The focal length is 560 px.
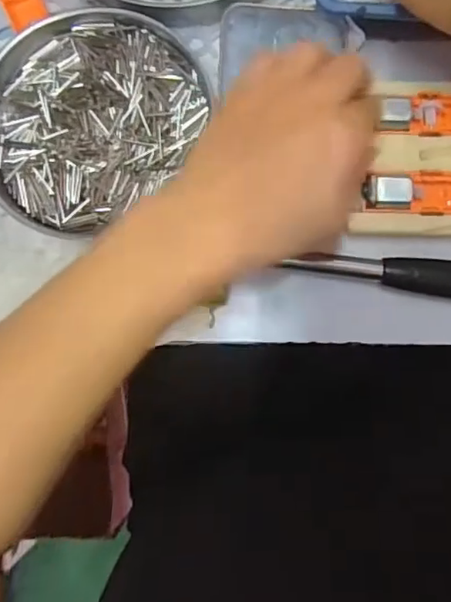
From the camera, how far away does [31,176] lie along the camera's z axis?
33.4cm

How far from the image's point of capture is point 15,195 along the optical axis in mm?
334

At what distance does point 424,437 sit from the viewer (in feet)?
1.478

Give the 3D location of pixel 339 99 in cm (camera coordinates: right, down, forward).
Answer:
(5.1, -9.1, 23.6)

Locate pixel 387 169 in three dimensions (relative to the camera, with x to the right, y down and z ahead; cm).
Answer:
(9.1, -7.5, 30.0)

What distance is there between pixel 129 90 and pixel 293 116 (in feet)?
0.450

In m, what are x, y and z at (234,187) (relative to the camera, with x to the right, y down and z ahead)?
(0.004, -0.048, 0.228)

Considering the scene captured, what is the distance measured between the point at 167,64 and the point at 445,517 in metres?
0.377

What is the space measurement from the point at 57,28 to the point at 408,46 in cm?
21.2

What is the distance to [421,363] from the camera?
1.496 ft

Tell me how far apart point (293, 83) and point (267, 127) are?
2.6 centimetres

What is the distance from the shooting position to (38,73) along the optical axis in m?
0.341

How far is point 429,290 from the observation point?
322 millimetres

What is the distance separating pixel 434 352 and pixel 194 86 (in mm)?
282

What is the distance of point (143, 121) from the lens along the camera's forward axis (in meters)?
0.324

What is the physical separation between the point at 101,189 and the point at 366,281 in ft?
0.539

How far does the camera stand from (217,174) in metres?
0.228

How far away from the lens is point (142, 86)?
0.325 m
